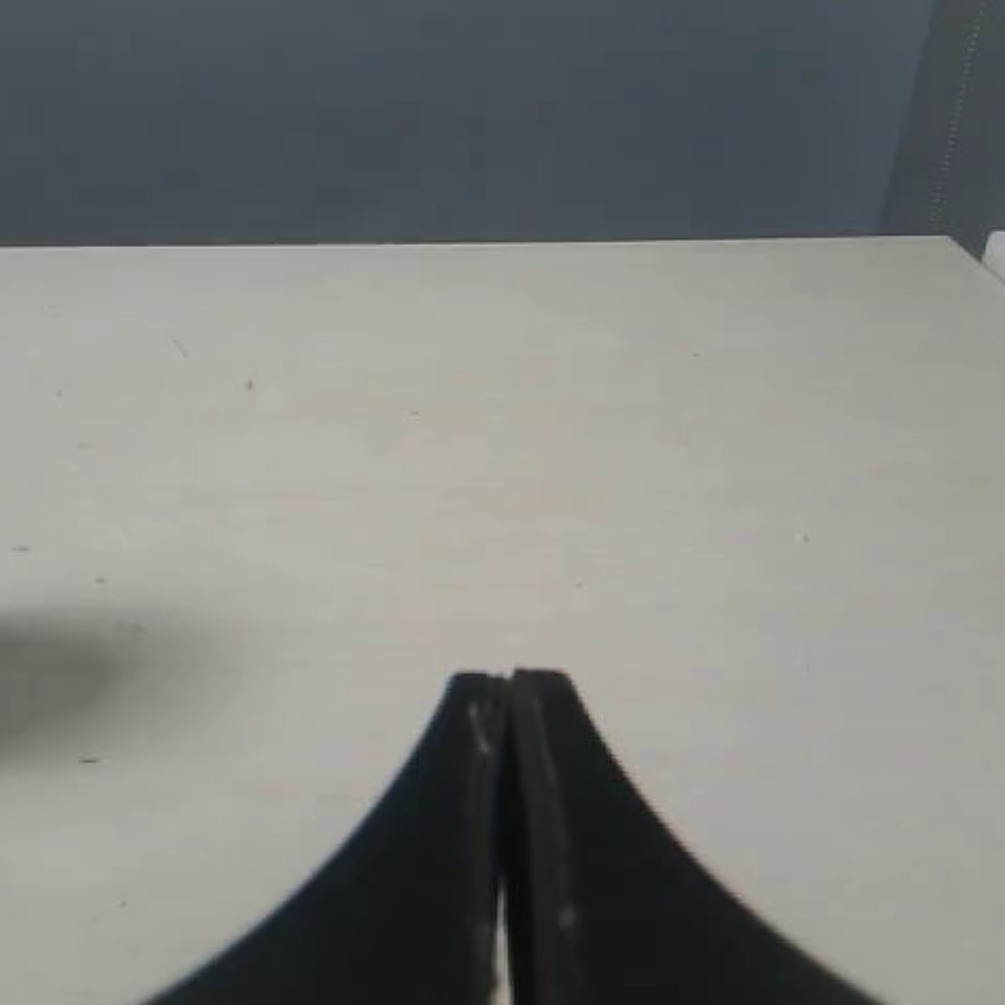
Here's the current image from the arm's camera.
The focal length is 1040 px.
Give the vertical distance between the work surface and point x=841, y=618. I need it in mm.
around 0 mm
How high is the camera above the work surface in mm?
around 263 mm
